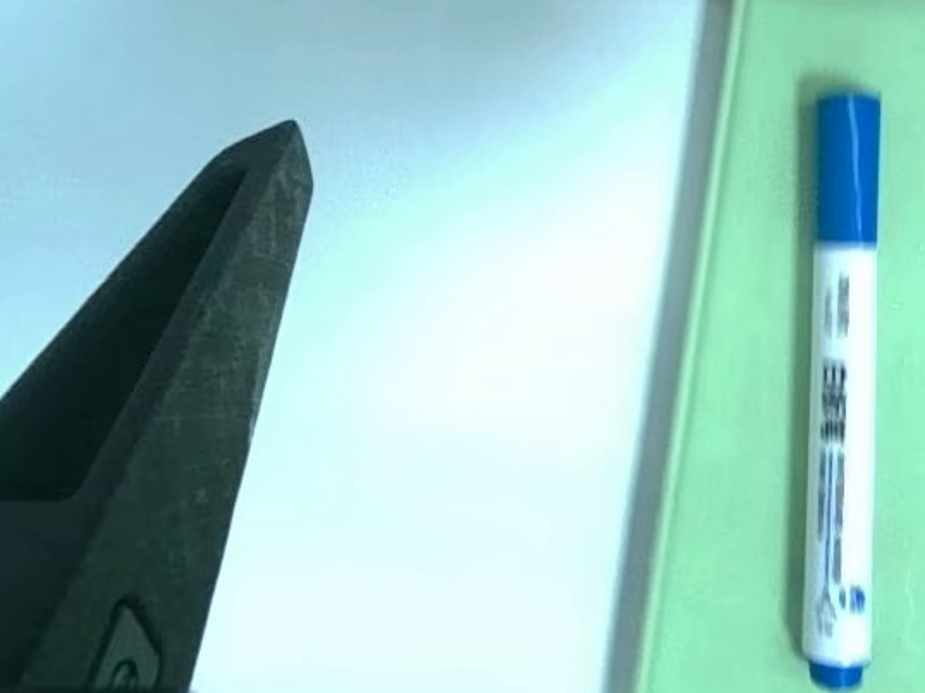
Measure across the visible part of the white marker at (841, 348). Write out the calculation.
Actual span: about 14.4 cm
Endpoints: (835, 690), (847, 93)
Apparent span = sqrt((847 - 835)^2 + (690 - 93)^2) = 597 px
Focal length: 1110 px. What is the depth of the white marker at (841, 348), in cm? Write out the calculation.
Depth = focal length * actual span / apparent span = 1110 * 14.4 / 597 = 26.8 cm
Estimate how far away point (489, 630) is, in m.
0.28
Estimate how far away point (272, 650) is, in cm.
28.2
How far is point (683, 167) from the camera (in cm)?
28.9
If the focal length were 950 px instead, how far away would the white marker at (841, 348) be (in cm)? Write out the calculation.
Depth = focal length * actual span / apparent span = 950 * 14.4 / 597 = 22.9 cm
